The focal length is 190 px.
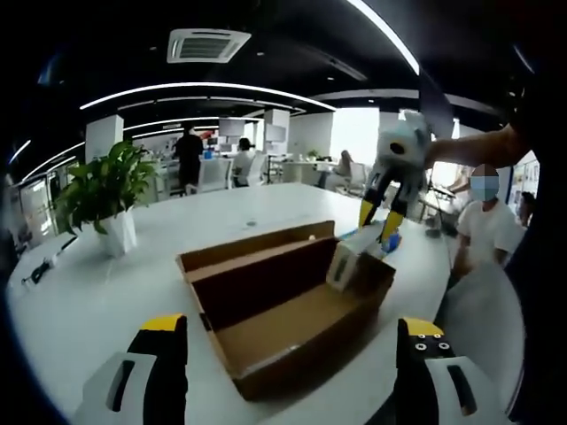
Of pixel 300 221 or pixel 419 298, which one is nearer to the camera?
pixel 419 298

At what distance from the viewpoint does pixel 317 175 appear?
3893 mm

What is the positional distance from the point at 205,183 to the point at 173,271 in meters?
1.92

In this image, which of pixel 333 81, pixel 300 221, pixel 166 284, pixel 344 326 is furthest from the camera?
pixel 333 81

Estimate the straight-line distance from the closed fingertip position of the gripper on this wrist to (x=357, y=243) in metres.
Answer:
0.13

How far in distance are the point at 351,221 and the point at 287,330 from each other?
560 millimetres

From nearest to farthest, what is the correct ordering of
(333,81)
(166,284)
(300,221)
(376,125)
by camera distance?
1. (166,284)
2. (300,221)
3. (333,81)
4. (376,125)

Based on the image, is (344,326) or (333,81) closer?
(344,326)

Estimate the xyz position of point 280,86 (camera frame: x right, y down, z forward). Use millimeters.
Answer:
(-326, -3692, 3652)

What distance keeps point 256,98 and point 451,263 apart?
18.589ft

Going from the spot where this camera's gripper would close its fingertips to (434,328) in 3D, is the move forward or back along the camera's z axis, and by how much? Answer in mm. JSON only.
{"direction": "back", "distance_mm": 51}

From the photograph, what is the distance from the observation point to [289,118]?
19.133 ft

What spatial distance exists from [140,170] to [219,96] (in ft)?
16.20

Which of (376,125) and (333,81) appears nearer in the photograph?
(333,81)

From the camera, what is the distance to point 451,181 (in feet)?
9.09

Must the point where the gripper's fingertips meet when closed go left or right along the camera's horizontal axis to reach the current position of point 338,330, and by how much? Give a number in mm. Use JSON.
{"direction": "right", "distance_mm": 60}

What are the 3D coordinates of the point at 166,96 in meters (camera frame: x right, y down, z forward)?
(-3.070, -3.331, 2.835)

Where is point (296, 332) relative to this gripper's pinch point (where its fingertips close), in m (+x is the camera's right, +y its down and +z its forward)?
(0.007, 0.108, 0.145)

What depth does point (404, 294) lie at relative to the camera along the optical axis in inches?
13.99

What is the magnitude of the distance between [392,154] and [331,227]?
21.2cm

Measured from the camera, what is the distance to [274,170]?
4.64 m

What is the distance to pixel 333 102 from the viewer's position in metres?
4.37

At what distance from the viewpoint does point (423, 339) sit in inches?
2.63

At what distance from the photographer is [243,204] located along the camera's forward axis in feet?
2.80

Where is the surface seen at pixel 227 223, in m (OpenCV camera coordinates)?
(-0.236, -0.033, 0.642)

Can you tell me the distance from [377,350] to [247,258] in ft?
1.07

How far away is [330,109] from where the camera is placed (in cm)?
445.7
